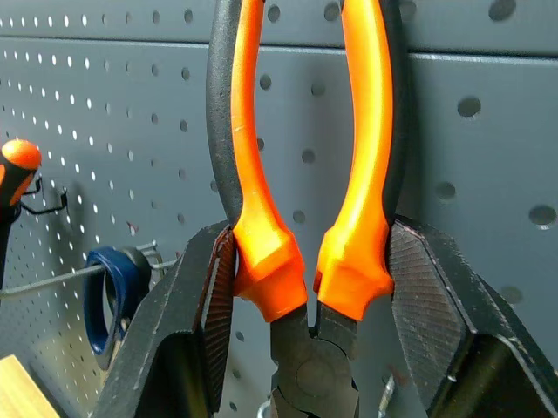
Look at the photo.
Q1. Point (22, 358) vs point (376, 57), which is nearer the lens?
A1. point (376, 57)

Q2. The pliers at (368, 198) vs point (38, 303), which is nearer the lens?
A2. the pliers at (368, 198)

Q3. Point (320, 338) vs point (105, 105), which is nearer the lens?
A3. point (320, 338)

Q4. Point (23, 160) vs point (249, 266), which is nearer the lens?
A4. point (249, 266)

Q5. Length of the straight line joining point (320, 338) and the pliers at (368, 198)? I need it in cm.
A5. 4 cm

